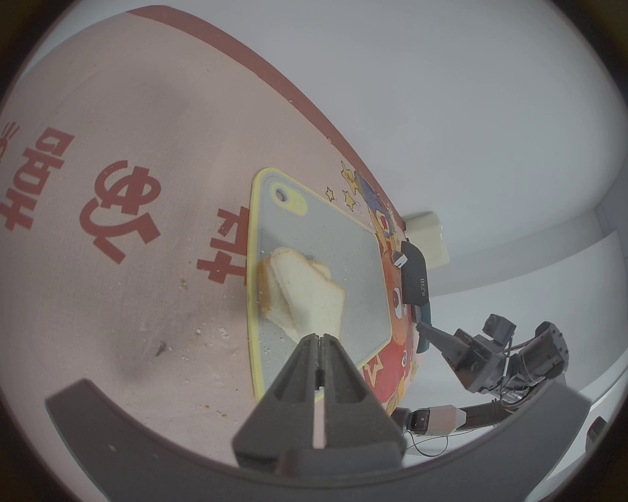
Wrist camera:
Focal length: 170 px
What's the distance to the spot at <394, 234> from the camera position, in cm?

49.3

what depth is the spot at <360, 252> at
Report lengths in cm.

24.7

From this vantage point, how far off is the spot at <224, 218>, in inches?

4.0

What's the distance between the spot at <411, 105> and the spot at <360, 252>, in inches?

14.5

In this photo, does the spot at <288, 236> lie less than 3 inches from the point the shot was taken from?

No

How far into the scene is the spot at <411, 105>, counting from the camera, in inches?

11.0

